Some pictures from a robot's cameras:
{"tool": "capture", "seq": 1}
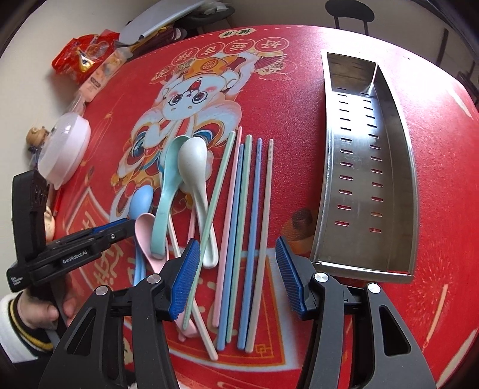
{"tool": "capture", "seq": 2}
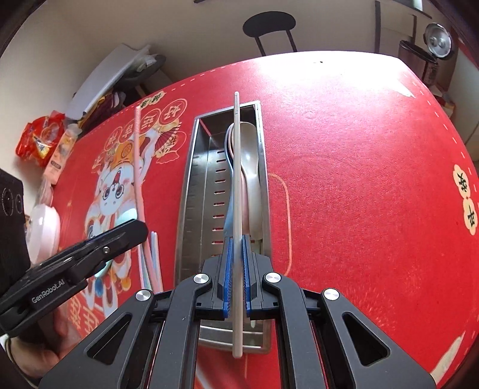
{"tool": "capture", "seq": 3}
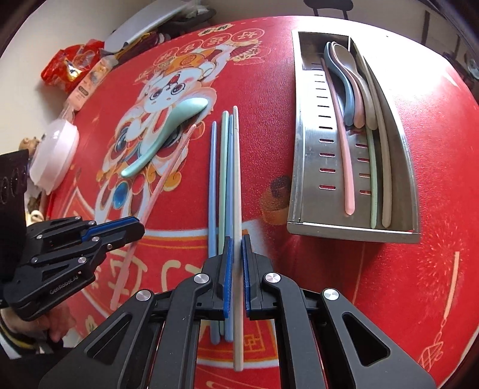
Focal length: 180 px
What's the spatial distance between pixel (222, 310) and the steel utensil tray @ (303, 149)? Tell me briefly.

About 10.7cm apart.

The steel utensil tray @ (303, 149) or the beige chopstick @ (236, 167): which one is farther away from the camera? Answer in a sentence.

The beige chopstick lies farther out.

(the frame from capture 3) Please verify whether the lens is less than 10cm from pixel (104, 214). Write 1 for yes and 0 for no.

0

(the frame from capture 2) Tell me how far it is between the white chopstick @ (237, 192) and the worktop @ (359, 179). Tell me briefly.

Close to 15.5cm.

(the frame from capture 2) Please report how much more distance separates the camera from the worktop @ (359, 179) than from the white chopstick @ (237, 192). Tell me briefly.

About 5.1cm further away.

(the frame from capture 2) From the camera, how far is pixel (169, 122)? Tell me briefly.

Roughly 33.8cm from the viewpoint.

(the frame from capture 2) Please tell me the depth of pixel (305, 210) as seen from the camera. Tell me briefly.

About 19.2cm from the camera.

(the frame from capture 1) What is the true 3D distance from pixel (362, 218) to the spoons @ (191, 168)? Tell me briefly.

Around 18.2cm, point to point.

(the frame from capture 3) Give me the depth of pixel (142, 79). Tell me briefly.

Close to 33.1cm.

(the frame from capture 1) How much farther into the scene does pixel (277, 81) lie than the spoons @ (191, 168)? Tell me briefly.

4.1cm more distance.

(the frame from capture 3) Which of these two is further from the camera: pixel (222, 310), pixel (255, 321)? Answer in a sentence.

Pixel (255, 321), it's more distant.

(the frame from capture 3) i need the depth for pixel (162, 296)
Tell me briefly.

7.1cm from the camera.

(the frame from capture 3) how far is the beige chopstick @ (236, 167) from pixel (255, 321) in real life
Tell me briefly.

About 13.4cm.

